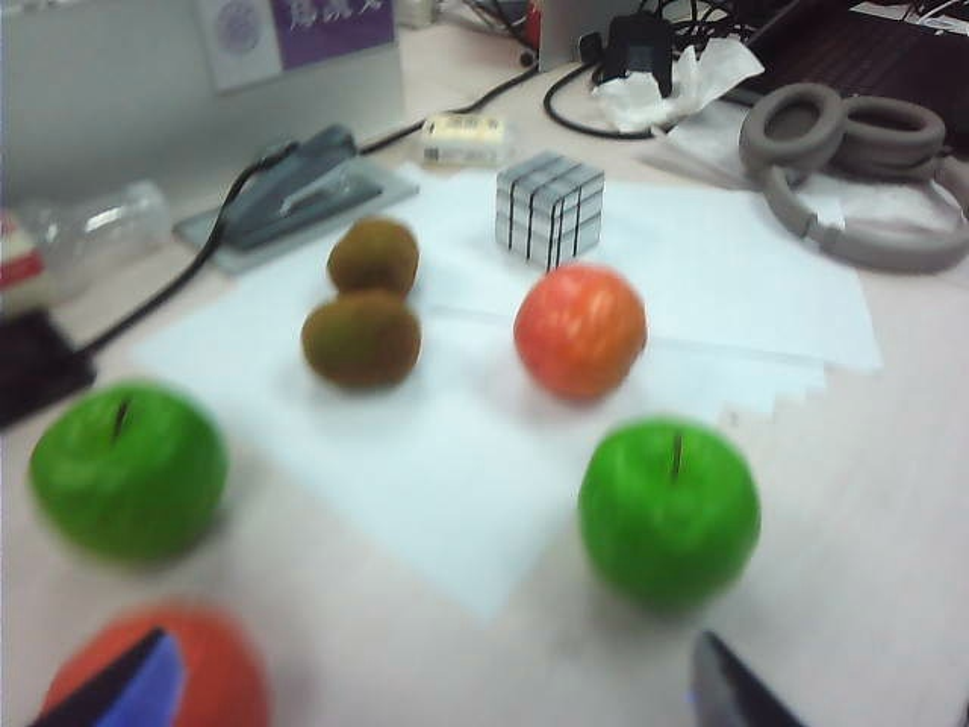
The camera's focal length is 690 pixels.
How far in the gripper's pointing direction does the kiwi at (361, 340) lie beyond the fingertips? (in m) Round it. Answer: 0.28 m
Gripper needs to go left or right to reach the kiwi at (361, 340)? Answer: Left
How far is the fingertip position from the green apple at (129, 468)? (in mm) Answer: 247 mm
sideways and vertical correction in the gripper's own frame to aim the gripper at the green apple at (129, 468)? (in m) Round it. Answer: 0.15 m left and 0.10 m down
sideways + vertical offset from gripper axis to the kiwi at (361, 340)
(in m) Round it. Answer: 0.07 m left and 0.10 m down
